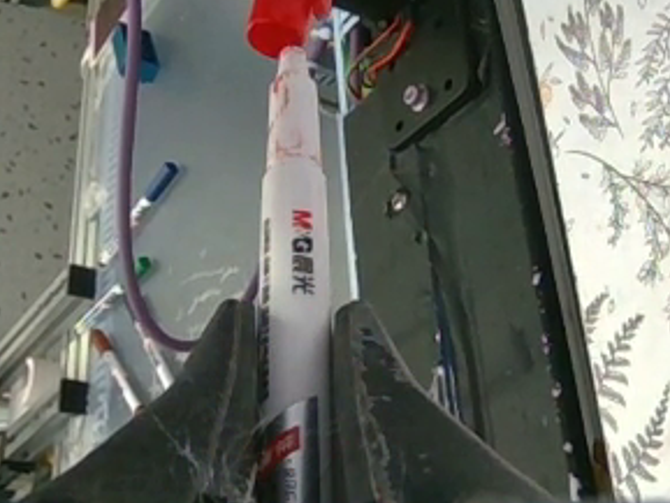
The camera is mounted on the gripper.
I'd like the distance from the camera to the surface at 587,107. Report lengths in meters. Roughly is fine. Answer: About 0.43 meters.
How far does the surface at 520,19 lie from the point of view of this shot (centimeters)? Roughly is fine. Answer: About 49 centimeters.
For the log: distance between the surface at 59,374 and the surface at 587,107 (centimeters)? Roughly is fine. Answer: About 60 centimeters.
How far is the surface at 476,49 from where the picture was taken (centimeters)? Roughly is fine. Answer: About 49 centimeters.
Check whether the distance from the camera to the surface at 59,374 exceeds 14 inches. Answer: Yep.
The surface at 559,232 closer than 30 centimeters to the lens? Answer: Nope.
